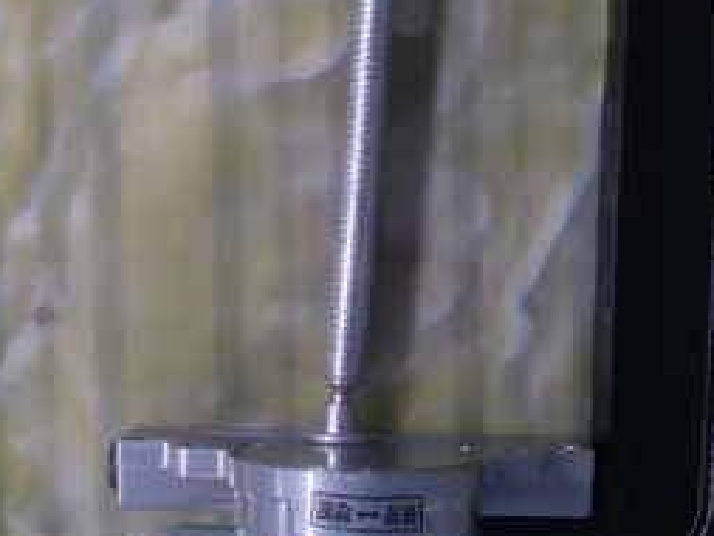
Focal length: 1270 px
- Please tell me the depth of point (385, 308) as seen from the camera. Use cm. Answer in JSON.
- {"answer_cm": 42.4}
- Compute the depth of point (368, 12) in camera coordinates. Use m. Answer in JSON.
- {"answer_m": 0.399}
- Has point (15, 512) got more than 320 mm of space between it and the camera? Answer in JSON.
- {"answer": true}
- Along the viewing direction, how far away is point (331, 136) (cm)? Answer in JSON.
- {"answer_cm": 42.4}
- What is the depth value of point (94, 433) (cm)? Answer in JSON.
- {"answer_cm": 42.6}
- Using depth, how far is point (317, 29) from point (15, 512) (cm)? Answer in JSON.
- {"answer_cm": 18.9}
